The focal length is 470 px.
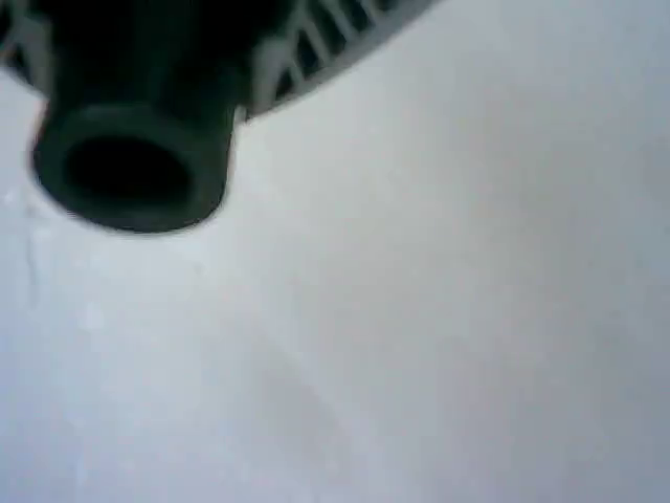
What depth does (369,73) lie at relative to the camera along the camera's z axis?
0.603 feet

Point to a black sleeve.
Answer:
(131, 157)
